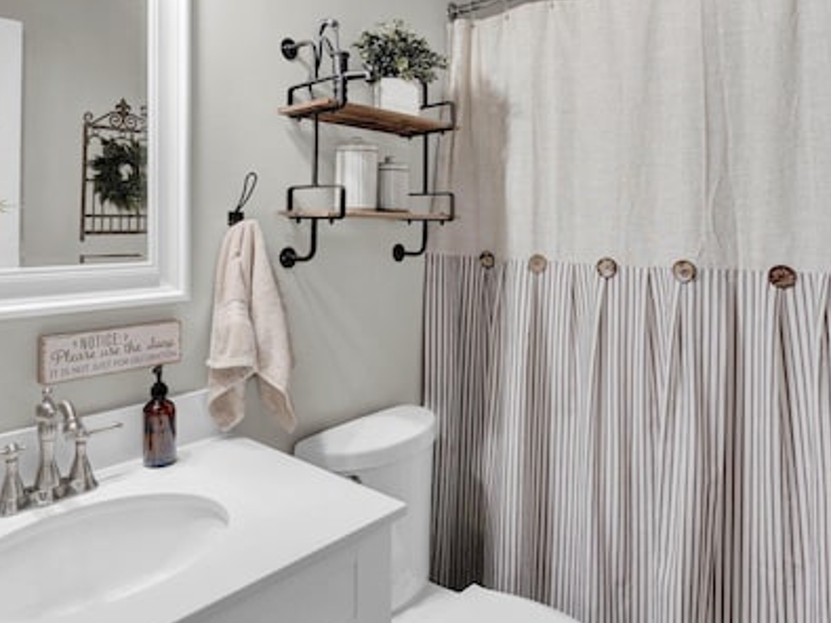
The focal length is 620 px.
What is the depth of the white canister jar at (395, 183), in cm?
151.6
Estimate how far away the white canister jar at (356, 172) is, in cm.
145.8
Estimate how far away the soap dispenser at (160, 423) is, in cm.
115.1
